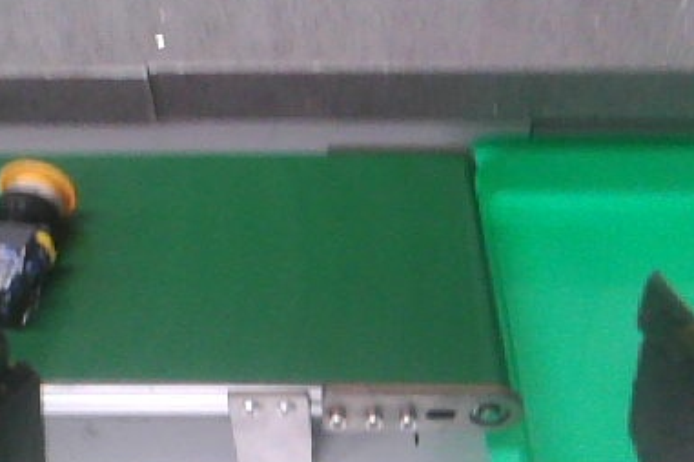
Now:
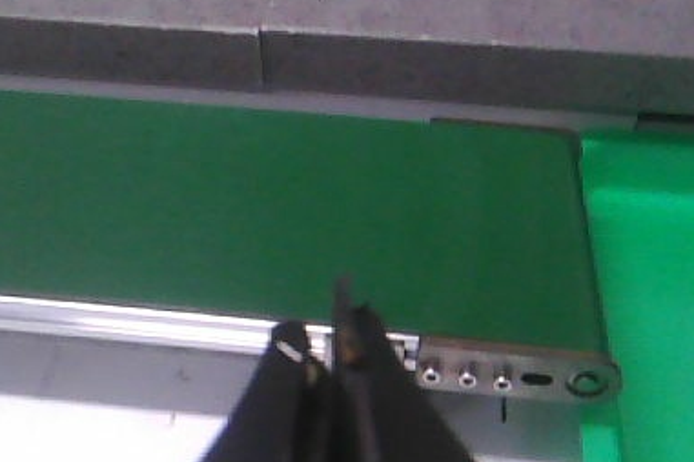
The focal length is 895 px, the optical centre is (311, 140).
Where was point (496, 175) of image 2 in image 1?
[394, 205]
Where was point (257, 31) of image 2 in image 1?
[146, 74]
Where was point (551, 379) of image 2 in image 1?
[455, 413]
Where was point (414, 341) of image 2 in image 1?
[317, 390]
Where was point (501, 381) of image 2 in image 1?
[407, 420]
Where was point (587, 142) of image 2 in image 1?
[483, 153]
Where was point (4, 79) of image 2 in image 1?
out of view
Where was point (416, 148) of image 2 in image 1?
[313, 182]
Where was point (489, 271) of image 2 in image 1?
[390, 309]
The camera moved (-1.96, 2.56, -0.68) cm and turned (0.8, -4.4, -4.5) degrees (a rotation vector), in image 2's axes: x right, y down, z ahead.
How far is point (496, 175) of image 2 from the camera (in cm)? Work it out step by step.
Match in image 1: (394, 205)
Lens distortion: small
Without the rotation = (394, 205) rotated by (-0.8, 4.4, 4.5) degrees = (458, 227)
Disparity in y = 227 - 175 = 52 px
Pixels from centre = 227 - 140 = 87 px
Depth = (focal length · move down - pixels from centre · move ahead) / disparity = (895 · 2.56 - 87 · (-0.68)) / 52 = (2291.2 - (-59.16)) / 52 = 2350.36 / 52 = 45.2 cm
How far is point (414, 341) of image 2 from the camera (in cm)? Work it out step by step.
Match in image 1: (317, 390)
Lens distortion: small
Without the rotation = (317, 390) rotated by (-0.8, 4.4, 4.5) degrees = (366, 407)
Disparity in y = 407 - 341 = 66 px
Pixels from centre = 407 - 140 = 267 px
Depth = (focal length · move down - pixels from centre · move ahead) / disparity = (895 · 2.56 - 267 · (-0.68)) / 66 = (2291.2 - (-181.56)) / 66 = 2472.76 / 66 = 37.5 cm
